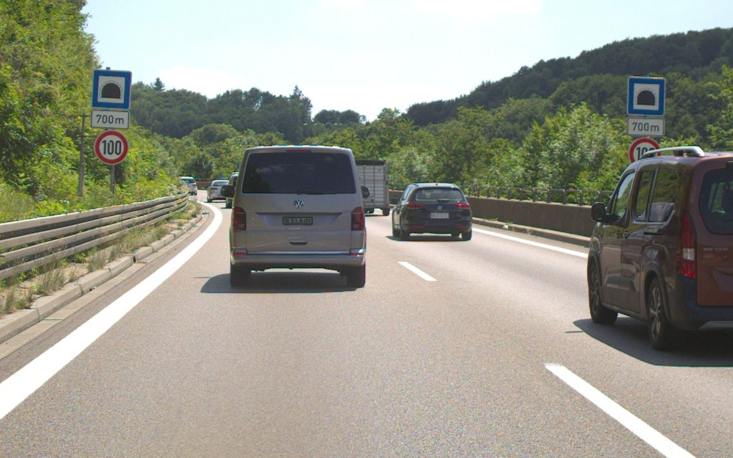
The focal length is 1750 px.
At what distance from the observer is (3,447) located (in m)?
9.67

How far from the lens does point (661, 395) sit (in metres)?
12.5

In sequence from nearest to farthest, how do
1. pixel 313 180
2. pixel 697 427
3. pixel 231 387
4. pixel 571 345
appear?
pixel 697 427 → pixel 231 387 → pixel 571 345 → pixel 313 180

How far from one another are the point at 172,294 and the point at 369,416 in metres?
11.3

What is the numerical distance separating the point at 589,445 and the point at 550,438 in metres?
0.30

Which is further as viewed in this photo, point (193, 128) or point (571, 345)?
point (193, 128)

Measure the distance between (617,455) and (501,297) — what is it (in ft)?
40.1

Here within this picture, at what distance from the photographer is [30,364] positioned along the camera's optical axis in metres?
13.8

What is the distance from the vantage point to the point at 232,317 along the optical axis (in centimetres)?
1864

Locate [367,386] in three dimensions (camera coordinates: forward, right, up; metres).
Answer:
(12.60, 0.00, -1.13)

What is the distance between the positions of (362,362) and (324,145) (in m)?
8.83

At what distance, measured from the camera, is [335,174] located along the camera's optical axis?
22817mm

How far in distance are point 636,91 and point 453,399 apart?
2762 cm

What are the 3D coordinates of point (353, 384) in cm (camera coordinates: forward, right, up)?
(1283, -10, -113)

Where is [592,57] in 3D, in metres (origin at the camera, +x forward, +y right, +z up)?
(39.01, 5.01, 3.79)

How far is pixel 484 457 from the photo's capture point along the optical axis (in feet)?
31.6

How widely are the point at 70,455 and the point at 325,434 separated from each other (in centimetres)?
161

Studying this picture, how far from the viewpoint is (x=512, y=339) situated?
1657 cm

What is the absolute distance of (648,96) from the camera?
38.8 m

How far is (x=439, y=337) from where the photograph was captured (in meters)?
16.6

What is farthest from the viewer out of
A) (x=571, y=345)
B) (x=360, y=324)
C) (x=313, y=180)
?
(x=313, y=180)

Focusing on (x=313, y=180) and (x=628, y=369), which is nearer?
(x=628, y=369)

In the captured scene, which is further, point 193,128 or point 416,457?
point 193,128
